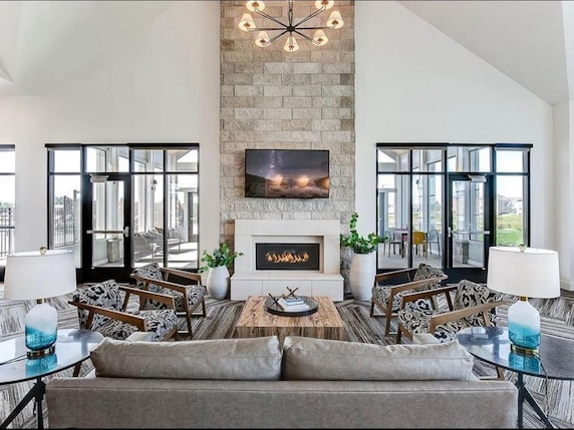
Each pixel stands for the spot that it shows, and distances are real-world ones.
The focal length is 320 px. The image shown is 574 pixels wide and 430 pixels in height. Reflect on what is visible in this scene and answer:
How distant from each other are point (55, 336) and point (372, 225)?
4.78 metres

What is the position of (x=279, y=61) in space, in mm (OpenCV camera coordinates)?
(-124, -2617, 5524)

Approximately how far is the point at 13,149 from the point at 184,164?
311 centimetres

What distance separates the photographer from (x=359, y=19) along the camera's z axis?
5.71 metres

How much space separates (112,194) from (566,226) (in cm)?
801

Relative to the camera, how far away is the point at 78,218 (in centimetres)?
600

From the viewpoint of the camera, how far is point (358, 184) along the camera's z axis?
5743 mm

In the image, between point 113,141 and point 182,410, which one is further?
point 113,141

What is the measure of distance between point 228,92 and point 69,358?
463 cm

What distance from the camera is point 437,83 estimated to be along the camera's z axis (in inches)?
224

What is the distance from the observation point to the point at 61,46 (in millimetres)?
5102

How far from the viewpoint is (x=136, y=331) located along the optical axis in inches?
112

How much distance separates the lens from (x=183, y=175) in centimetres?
587

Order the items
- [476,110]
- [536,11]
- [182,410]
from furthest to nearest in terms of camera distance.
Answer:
[476,110] > [536,11] > [182,410]

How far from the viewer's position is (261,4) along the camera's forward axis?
330 cm

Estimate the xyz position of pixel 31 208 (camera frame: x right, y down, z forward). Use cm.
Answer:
(-457, -11, 592)

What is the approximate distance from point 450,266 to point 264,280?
3.42 meters

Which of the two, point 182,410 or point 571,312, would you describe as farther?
point 571,312

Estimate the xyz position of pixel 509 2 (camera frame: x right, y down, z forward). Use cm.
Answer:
(308, -295, 441)

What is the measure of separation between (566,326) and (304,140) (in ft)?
14.4

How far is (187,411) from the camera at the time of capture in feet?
4.07

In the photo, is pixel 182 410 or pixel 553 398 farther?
pixel 553 398

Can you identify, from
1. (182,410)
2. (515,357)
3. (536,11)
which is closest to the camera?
(182,410)
